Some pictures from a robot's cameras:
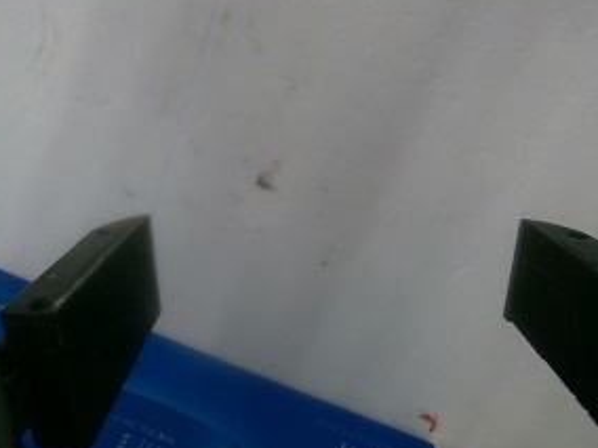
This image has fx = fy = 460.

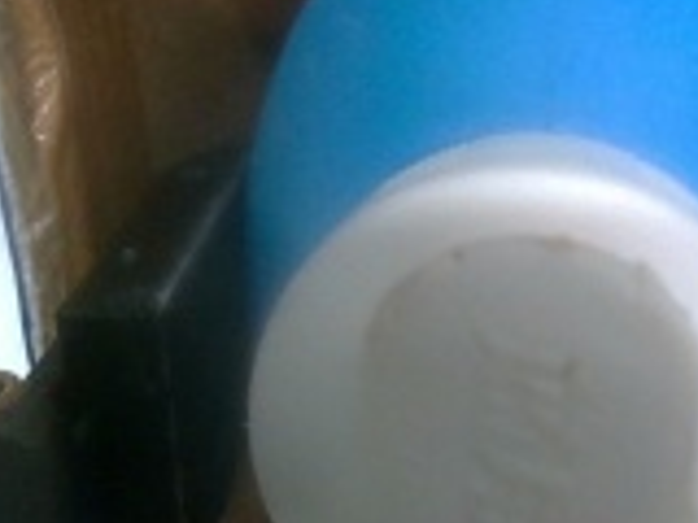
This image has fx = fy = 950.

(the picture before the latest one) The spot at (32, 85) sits 18 centimetres from the camera.
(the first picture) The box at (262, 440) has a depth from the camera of 17 centimetres.
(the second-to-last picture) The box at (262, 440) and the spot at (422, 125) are 14 centimetres apart.
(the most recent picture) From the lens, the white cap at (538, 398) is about 7 centimetres away.
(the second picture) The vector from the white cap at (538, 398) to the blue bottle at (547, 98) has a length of 2 centimetres.
